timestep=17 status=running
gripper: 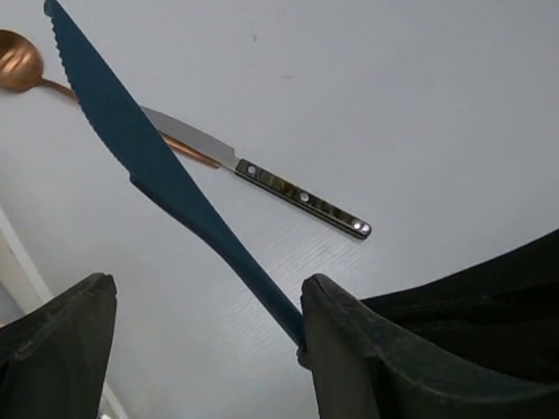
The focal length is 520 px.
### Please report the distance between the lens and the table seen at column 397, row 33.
0.509 m

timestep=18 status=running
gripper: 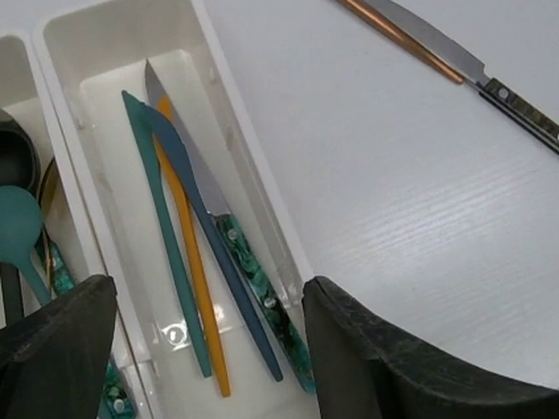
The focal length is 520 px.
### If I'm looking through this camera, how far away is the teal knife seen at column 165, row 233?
0.308 m

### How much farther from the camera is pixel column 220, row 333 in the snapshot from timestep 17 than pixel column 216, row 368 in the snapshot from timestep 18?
0.064 m

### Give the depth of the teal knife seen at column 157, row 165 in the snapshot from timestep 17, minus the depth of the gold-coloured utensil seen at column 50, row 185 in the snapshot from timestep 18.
-0.180 m

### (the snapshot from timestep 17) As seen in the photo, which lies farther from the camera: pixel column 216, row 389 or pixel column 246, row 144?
pixel column 246, row 144

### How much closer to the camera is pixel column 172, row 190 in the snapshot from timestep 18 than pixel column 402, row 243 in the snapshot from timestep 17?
0.099 m

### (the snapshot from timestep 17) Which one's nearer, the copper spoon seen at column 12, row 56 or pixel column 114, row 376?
pixel column 114, row 376

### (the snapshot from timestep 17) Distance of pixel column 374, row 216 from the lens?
0.420 m

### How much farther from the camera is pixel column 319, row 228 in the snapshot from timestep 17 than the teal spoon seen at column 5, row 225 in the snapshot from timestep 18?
0.136 m

